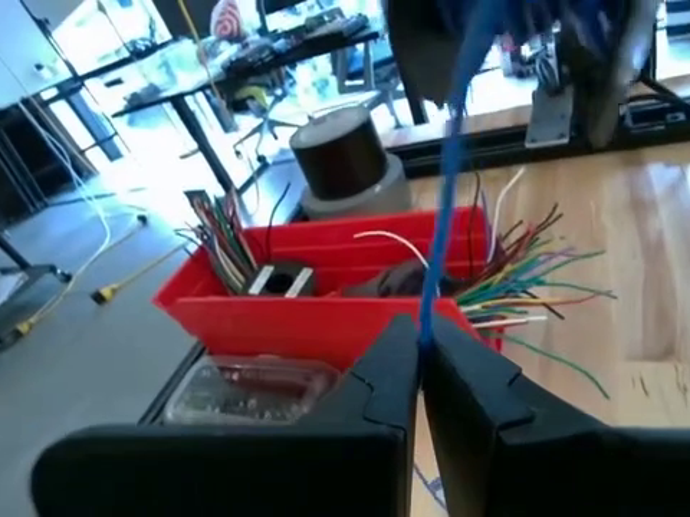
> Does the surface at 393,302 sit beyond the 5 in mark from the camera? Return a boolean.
True
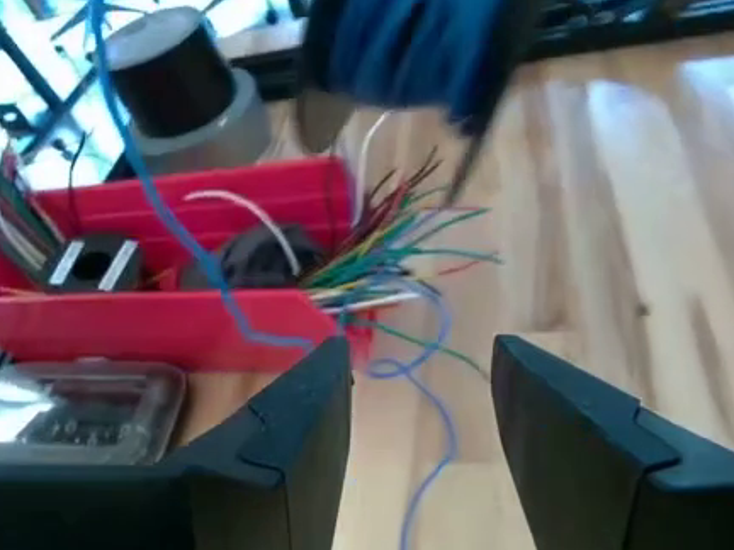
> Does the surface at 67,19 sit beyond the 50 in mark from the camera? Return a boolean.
True
